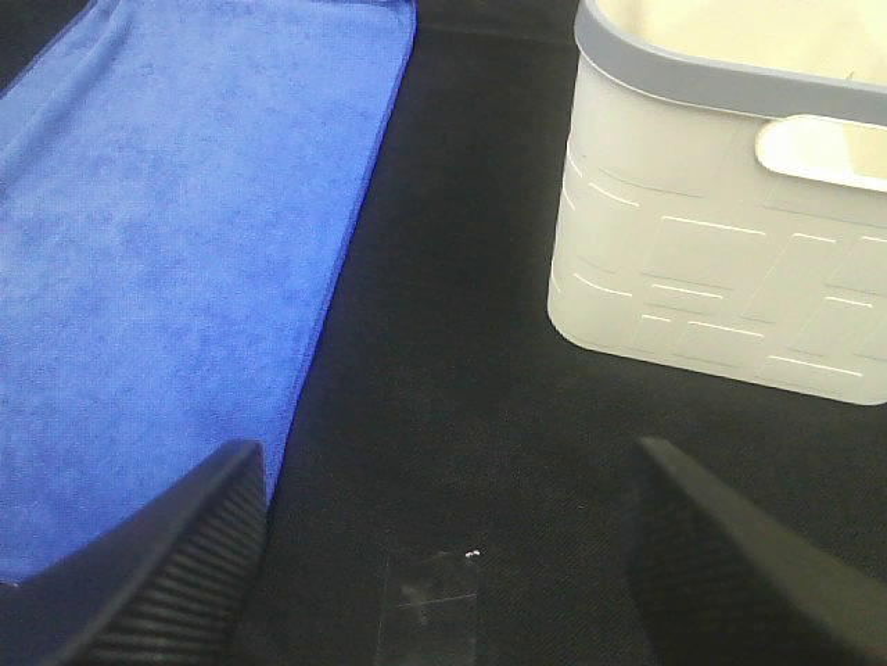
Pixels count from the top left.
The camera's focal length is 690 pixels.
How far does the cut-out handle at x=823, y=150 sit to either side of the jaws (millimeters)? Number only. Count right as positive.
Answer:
152
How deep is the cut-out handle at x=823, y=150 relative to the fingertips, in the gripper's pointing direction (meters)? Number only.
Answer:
0.173
